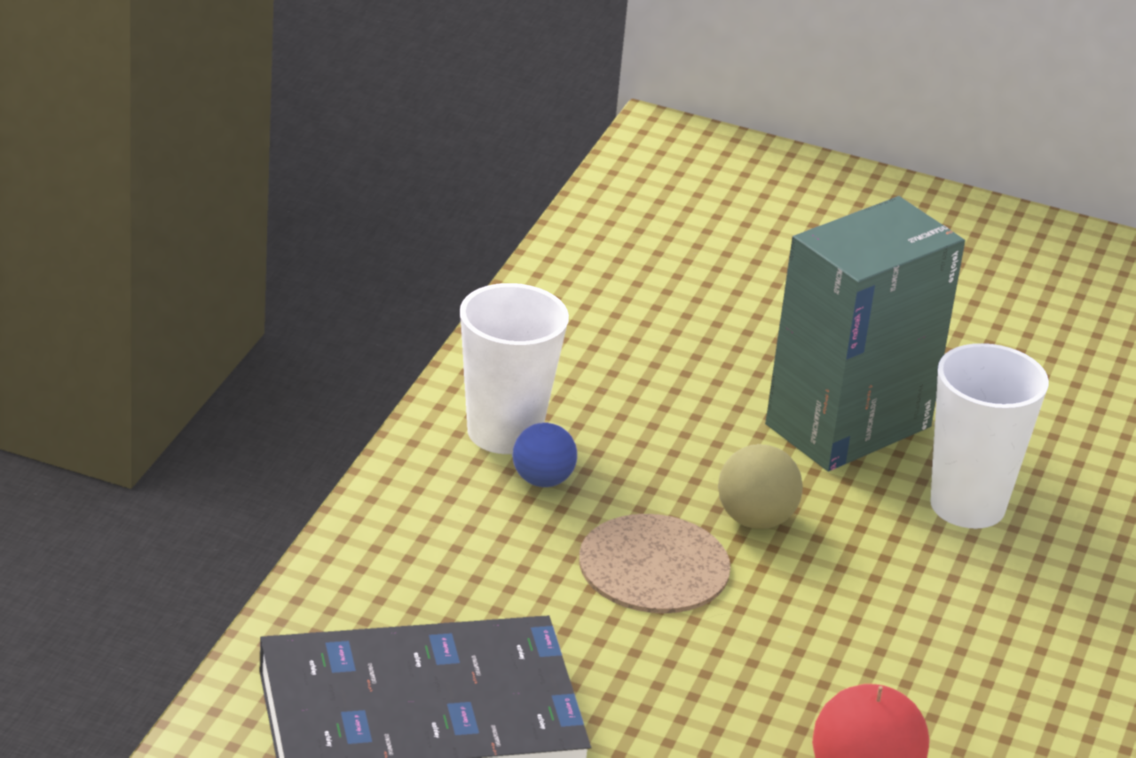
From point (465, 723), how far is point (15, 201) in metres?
1.497

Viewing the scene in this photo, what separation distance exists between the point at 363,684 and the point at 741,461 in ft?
1.045

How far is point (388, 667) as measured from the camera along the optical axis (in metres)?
1.820

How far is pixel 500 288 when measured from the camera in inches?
80.44

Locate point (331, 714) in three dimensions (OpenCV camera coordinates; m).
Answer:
(-0.138, 0.196, 1.782)

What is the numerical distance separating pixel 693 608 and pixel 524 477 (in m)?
0.155

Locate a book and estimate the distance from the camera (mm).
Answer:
(422, 692), 1805 mm

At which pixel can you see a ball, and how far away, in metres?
(545, 454), 1.998 metres

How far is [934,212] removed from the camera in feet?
7.718

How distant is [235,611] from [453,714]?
1.384 meters

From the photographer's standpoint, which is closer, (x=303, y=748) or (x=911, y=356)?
(x=303, y=748)

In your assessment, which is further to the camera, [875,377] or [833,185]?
[833,185]

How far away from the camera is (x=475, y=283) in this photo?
3683 mm

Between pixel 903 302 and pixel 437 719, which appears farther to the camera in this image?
pixel 903 302

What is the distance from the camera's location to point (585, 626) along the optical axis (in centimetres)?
191.2

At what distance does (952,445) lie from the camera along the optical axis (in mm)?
1991

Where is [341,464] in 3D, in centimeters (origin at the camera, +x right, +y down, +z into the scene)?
(-25.0, 9.4, 336.6)

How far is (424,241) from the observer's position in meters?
3.750

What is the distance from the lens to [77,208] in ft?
10.218
